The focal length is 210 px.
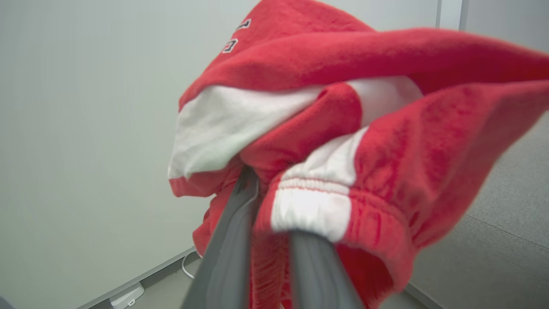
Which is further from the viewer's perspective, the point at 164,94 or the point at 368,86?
the point at 164,94

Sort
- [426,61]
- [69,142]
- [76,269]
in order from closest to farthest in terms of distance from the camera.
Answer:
[426,61] < [69,142] < [76,269]

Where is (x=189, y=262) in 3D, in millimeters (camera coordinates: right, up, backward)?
(-309, -411, -746)

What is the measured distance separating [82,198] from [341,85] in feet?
2.305

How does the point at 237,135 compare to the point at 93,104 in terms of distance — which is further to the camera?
the point at 93,104

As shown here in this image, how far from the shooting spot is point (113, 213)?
56.8 centimetres

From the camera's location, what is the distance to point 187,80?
58.3cm

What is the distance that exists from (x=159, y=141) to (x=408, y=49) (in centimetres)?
63.7

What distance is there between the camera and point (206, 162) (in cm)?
8.5

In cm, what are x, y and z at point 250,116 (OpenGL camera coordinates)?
(-0.9, 1.1, -7.5)

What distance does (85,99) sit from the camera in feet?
1.555

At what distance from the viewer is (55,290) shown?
0.533 metres

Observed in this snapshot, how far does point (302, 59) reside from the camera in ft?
0.236

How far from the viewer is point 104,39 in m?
0.464

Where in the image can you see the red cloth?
[386,129]

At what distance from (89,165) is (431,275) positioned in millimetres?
817

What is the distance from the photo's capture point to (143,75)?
1.722 ft

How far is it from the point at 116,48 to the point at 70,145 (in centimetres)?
25.6
